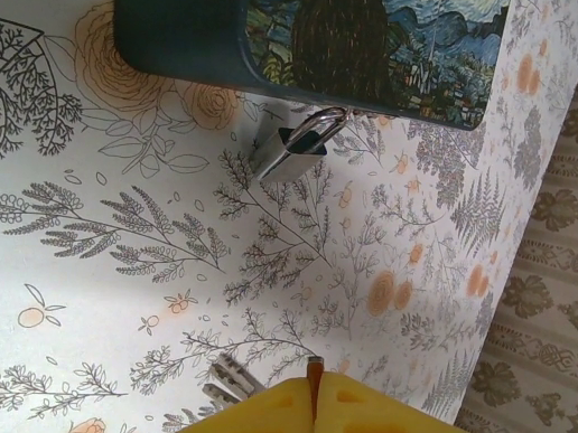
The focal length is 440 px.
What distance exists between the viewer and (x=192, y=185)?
0.20 metres

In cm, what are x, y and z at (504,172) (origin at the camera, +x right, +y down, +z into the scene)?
(25.1, -5.1, 50.0)

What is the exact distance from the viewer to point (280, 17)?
0.395 feet

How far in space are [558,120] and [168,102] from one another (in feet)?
2.01

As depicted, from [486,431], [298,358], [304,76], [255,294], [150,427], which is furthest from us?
[486,431]

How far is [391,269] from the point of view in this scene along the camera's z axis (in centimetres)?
35.6

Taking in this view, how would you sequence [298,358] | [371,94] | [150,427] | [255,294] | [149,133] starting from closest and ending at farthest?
[371,94] → [149,133] → [150,427] → [255,294] → [298,358]

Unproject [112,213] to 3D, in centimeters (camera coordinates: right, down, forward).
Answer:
(-7.1, -0.1, 17.8)

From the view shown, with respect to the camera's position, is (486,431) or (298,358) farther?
(486,431)

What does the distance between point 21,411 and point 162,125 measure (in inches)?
4.96

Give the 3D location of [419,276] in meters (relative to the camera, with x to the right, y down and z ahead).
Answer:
(0.121, 0.056, 0.399)

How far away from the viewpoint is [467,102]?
21.5cm

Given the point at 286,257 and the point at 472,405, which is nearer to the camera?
the point at 286,257

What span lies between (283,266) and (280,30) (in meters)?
0.16

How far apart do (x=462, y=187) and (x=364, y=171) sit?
6.76 inches

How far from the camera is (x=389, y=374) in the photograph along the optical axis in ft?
1.32

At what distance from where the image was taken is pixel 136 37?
0.15m

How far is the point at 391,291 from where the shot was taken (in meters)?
0.36

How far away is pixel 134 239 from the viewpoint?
18.8cm

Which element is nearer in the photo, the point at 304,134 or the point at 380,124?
the point at 304,134

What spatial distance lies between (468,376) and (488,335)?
0.10 metres

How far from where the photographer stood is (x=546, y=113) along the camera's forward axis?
55.8cm
